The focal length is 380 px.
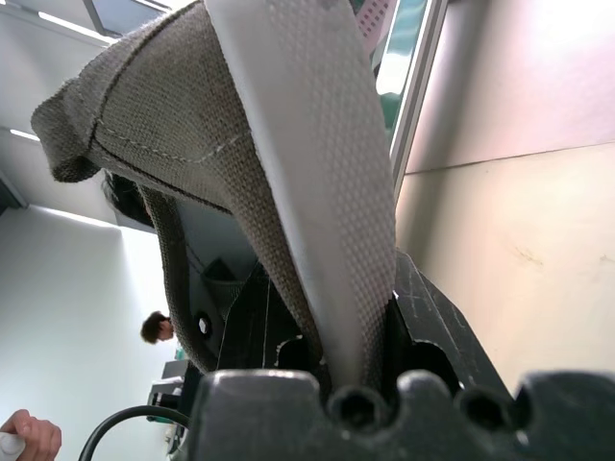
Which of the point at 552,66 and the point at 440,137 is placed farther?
the point at 440,137

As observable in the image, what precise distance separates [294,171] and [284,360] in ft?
0.10

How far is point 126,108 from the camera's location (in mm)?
71

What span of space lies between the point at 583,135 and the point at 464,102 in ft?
0.51

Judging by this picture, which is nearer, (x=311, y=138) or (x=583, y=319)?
(x=311, y=138)

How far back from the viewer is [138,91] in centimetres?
7.0

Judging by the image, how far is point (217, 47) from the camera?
68mm

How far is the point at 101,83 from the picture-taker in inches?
2.84

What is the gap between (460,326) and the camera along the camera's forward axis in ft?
0.21

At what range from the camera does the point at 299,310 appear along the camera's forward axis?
6.6 cm

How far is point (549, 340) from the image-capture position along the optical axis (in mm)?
239

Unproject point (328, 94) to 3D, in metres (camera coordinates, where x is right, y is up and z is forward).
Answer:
(0.005, 0.024, 0.066)

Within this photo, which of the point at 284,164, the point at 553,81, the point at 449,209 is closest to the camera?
the point at 284,164

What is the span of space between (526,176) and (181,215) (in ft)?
0.94

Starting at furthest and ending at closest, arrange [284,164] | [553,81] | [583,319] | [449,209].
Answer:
[449,209] > [553,81] > [583,319] > [284,164]

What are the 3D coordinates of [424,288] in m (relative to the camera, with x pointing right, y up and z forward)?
(0.024, -0.011, 0.073)

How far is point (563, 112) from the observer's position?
27.6 cm

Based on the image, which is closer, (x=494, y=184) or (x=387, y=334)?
(x=387, y=334)

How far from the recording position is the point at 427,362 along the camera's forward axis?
0.06 m

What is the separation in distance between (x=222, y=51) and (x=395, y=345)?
0.06 metres

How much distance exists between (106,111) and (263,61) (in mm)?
33

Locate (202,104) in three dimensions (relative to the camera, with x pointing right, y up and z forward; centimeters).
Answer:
(-1.8, 2.3, 6.9)

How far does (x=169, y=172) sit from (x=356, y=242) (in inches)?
1.48
